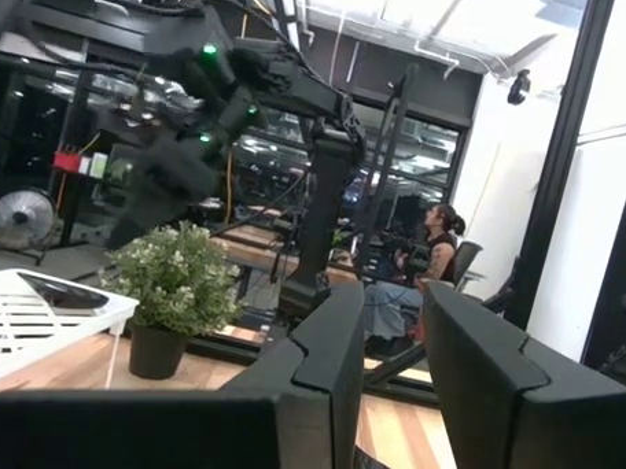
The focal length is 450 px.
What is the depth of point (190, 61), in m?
0.40
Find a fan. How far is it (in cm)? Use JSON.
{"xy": [18, 221], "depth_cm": 335.9}
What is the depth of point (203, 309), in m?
0.59
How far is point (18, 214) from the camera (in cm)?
336.3
